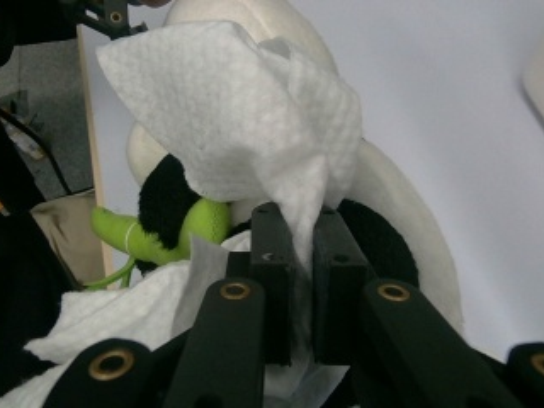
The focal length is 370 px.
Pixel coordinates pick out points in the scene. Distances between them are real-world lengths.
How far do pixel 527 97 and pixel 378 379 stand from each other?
317 millimetres

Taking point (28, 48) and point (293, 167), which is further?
point (28, 48)

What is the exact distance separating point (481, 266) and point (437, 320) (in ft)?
0.663

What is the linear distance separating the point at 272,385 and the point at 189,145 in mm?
69

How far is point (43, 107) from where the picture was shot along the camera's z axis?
50.73 inches

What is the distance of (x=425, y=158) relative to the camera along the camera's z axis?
27.7cm

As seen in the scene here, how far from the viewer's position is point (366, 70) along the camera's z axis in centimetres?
32.6

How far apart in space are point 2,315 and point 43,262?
6.2 cm

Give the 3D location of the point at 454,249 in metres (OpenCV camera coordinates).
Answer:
(0.117, 0.029, 0.242)

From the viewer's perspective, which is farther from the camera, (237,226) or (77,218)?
(77,218)

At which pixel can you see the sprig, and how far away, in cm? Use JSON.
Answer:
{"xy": [208, 221], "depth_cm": 12.8}

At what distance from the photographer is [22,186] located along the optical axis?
1.692 ft

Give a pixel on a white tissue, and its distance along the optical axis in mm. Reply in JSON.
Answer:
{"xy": [235, 109], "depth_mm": 93}

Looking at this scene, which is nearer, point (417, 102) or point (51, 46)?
point (417, 102)

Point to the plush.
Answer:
[395, 204]

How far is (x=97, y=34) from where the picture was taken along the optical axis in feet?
1.236

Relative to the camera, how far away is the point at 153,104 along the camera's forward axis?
10.9 cm

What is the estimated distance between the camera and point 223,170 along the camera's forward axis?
0.111m

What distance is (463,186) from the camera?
0.264 meters

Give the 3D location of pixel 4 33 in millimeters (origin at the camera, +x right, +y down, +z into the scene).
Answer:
(-262, -168, 347)
